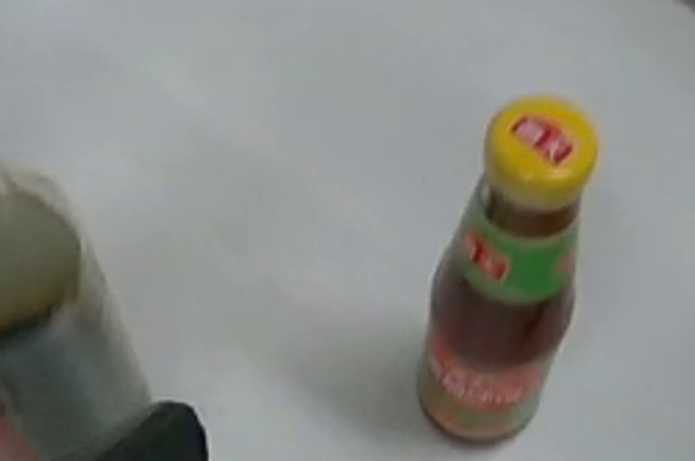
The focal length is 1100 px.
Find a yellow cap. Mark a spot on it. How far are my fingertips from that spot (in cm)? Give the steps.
Where the fingertips would meet: pixel (461, 422), depth ≈ 14.9 cm
Yellow cap: pixel (540, 145), depth ≈ 31.5 cm
Forward = object depth − fingertip depth = 31.5 − 14.9 = 16.6 cm
Right of the fingertips ≈ 1.7 cm
Down from the fingertips ≈ -5.8 cm
Total distance = √(forward² + right² + down²) = √(16.6² + 1.7² + (-5.8)²) = 17.7 cm
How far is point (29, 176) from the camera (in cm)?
50.5
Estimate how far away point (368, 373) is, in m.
0.479
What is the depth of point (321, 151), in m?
0.531
